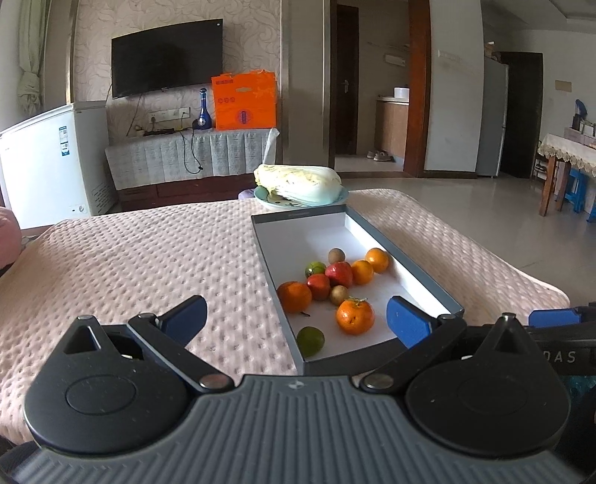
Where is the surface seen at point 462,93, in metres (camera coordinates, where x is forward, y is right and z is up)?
(2.262, 1.733, 1.462)

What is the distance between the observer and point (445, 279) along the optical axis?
359mm

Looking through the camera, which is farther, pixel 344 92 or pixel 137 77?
pixel 344 92

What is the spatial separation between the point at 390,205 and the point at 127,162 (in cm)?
177.2

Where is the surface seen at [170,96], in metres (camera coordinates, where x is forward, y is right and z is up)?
(1.854, -1.008, 1.083)

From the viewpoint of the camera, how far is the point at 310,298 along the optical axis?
30.3 centimetres

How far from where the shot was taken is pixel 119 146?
5.133 feet

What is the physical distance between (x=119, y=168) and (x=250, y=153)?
3.150 feet

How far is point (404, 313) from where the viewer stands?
0.12 metres

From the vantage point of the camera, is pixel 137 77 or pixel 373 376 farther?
pixel 137 77

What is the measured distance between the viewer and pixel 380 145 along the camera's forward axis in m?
3.48

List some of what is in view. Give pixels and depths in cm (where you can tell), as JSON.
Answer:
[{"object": "pink quilted cover", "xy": [149, 261], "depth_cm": 41.0}, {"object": "plate", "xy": [337, 198]}, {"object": "white freezer", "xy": [56, 157]}, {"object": "napa cabbage", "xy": [298, 182], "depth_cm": 56.7}, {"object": "dark shallow box", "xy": [397, 253], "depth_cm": 35.8}]

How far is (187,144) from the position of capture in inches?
66.02

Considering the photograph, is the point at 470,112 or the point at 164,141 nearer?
the point at 164,141

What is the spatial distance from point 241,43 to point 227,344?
7.355 ft

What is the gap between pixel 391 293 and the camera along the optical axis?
1.109 ft

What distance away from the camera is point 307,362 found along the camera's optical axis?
0.663 ft
